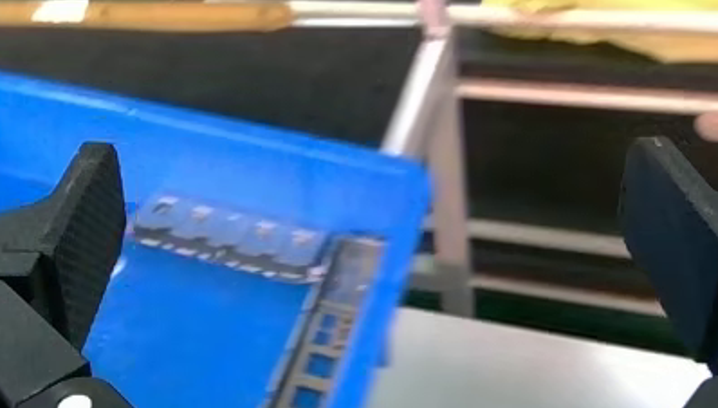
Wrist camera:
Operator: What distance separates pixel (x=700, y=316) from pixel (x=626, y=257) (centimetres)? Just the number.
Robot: 127.1
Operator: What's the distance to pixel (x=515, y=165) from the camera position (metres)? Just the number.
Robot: 1.498
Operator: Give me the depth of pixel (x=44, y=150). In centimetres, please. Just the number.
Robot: 48.0
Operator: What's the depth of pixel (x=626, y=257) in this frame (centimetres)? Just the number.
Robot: 133.9
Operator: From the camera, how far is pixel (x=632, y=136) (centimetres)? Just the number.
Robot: 152.3
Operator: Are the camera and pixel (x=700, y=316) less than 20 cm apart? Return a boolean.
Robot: True
